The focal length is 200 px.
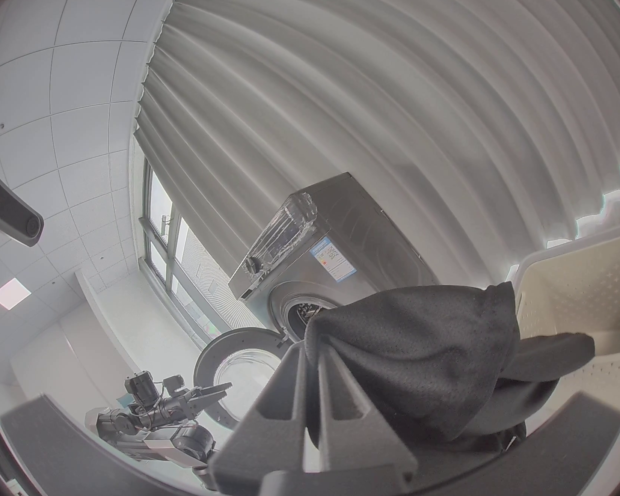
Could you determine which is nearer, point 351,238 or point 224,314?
point 351,238

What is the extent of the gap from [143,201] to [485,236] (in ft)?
12.212

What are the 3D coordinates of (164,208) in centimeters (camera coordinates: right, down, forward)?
(-189.7, -50.0, 214.9)

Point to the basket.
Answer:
(597, 292)

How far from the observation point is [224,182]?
1.120 metres

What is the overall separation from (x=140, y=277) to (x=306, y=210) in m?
4.633

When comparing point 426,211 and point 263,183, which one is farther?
point 263,183

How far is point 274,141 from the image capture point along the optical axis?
86.8cm

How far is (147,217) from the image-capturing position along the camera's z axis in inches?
101.14

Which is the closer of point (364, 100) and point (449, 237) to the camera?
point (364, 100)

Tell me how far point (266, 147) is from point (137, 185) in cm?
247.1

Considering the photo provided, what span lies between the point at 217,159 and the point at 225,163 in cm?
6.8

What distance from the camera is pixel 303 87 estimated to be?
0.699m

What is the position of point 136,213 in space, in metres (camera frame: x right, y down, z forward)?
(-2.737, -0.520, 2.412)

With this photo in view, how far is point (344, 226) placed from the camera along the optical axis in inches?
19.72

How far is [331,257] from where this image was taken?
1.518 ft

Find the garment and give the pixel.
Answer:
(416, 359)

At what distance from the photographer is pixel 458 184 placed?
0.611 meters

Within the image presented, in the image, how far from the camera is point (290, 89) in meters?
0.711
